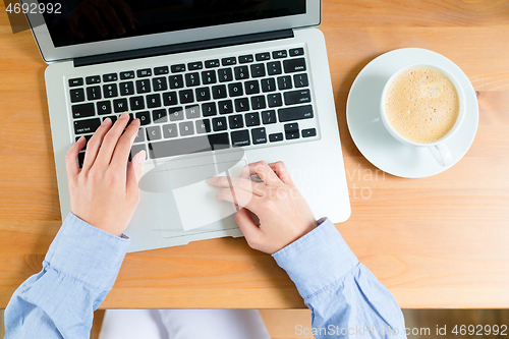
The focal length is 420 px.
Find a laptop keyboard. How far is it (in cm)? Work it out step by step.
Position in the image: (203, 102)
Edges: (72, 108), (310, 98)
Apparent size = sqrt((310 - 72)^2 + (108 - 98)^2) = 238 px
True size ≈ 27.3 cm
Distance = focal length * true size / apparent size = 420 * 27.3 / 238 = 48.2 cm
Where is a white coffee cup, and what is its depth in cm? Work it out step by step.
Position in the image: (441, 142)
Edges: (406, 66), (447, 165)
Apparent size = sqrt((447 - 406)^2 + (165 - 66)^2) = 107 px
True size ≈ 11.2 cm
Distance = focal length * true size / apparent size = 420 * 11.2 / 107 = 44.0 cm
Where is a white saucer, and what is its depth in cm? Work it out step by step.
Position in the image: (377, 130)
Edges: (361, 70), (449, 167)
Apparent size = sqrt((449 - 361)^2 + (167 - 70)^2) = 131 px
True size ≈ 15.0 cm
Distance = focal length * true size / apparent size = 420 * 15.0 / 131 = 48.1 cm
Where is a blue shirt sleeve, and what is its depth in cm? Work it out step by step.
Position in the image: (339, 288)
Edges: (294, 241), (386, 337)
Apparent size = sqrt((386 - 294)^2 + (337 - 241)^2) = 133 px
True size ≈ 14.6 cm
Distance = focal length * true size / apparent size = 420 * 14.6 / 133 = 46.1 cm
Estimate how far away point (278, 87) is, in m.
0.483
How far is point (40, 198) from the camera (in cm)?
50.8
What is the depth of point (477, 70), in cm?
50.6
